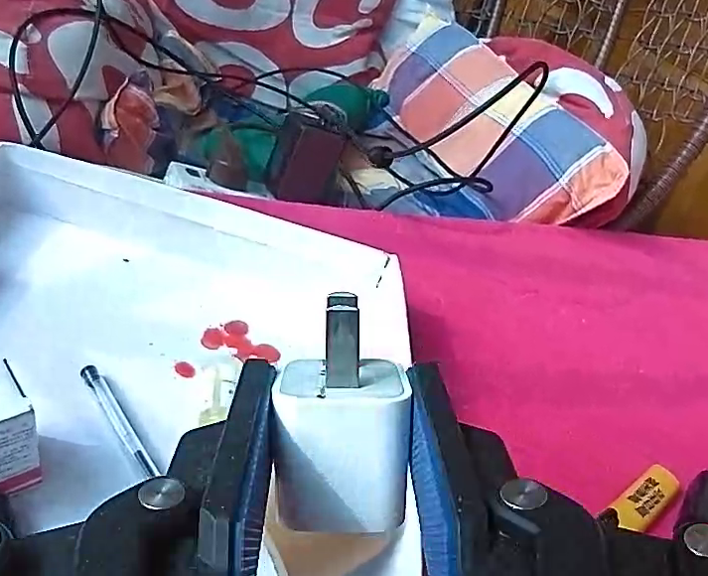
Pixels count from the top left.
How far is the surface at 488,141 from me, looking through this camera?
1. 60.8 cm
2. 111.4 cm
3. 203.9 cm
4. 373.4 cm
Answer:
1
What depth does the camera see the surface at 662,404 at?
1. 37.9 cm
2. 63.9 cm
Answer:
1
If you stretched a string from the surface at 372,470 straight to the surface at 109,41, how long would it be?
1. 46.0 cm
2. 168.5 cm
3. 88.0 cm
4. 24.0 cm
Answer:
1
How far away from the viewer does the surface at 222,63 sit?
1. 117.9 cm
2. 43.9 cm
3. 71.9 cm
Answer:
3
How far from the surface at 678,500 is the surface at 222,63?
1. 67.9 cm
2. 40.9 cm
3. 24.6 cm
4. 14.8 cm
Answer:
1
